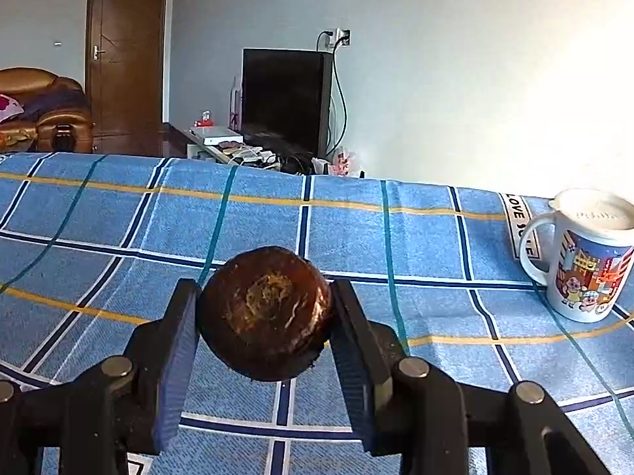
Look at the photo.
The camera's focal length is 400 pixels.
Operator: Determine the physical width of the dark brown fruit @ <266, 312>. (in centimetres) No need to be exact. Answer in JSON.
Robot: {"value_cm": 4}
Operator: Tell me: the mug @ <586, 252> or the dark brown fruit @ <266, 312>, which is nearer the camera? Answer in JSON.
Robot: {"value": "dark brown fruit"}
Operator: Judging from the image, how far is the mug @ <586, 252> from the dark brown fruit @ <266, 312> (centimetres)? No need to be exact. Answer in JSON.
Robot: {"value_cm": 29}
